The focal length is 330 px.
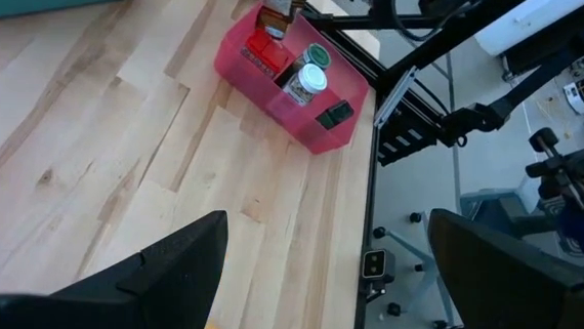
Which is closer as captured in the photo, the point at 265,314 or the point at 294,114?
the point at 265,314

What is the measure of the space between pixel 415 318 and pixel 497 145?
239.4 cm

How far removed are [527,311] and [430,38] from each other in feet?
2.27

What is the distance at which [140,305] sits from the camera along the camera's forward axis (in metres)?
0.06

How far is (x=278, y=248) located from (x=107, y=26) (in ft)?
1.25

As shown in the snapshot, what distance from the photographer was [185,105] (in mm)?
473

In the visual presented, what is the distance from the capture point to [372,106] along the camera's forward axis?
75.2cm

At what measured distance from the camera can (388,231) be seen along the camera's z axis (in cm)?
182.0

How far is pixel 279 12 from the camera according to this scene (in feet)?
1.52

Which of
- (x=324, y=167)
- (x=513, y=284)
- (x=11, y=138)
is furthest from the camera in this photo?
(x=324, y=167)

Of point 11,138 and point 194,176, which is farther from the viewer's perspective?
point 194,176

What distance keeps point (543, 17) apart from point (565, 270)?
5.14 metres

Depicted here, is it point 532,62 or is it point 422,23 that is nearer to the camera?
point 422,23

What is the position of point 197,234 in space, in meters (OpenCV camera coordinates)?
(-0.024, 0.018, 0.086)

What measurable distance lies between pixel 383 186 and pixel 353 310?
5.240ft

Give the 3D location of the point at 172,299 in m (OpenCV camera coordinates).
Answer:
(-0.026, 0.029, 0.072)

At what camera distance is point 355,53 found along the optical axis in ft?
2.49

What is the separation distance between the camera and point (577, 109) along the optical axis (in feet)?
16.57

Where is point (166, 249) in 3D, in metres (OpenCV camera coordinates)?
(-0.029, 0.020, 0.077)

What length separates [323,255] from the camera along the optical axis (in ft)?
1.70

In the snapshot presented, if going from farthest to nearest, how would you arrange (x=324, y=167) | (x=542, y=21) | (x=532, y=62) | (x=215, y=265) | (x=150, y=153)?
(x=532, y=62)
(x=542, y=21)
(x=324, y=167)
(x=150, y=153)
(x=215, y=265)

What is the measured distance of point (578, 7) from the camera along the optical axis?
368.4cm

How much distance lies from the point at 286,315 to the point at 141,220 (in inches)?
8.80
